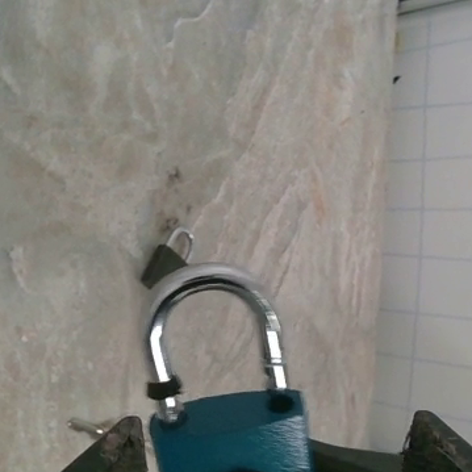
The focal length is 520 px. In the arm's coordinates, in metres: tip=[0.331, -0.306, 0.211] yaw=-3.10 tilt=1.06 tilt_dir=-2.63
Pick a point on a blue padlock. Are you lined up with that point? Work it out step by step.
Blue padlock: at (213, 439)
Spot straight below the gripper: (148, 410)
Offset right in the image ≈ 0.009 m
Offset up in the image ≈ -0.007 m
Image right, in the arm's axes = (cos(yaw), sin(yaw)) = (cos(-3.10), sin(-3.10)) = (-0.999, -0.042)
Image up, in the arm's axes = (-sin(yaw), cos(yaw)) = (0.042, -0.999)
Move = offset right × image right + offset up × image up = 0.009 × (-0.999, -0.042) + (-0.007) × (0.042, -0.999) = (-0.009, 0.007) m
Goal = tip + move = (0.331, -0.306) + (-0.009, 0.007) = (0.322, -0.299) m
Distance to move = √((-0.009)² + 0.007²) = 0.011 m
Lined up (within 0.02 m)? 0.011 < 0.02, so yes
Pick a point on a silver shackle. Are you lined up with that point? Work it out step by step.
Silver shackle: at (205, 276)
Spot straight below the gripper: (148, 410)
Offset right in the image ≈ 0.014 m
Offset up in the image ≈ 0.028 m
Image right, in the arm's axes = (cos(yaw), sin(yaw)) = (cos(-3.10), sin(-3.10)) = (-0.999, -0.042)
Image up, in the arm's axes = (-sin(yaw), cos(yaw)) = (0.042, -0.999)
Move = offset right × image right + offset up × image up = 0.014 × (-0.999, -0.042) + 0.028 × (0.042, -0.999) = (-0.013, -0.029) m
Goal = tip + move = (0.331, -0.306) + (-0.013, -0.029) = (0.318, -0.335) m
Distance to move = √((-0.013)² + (-0.029)²) = 0.032 m
Lined up (within 0.02 m)? 0.032 ≥ 0.02, so no
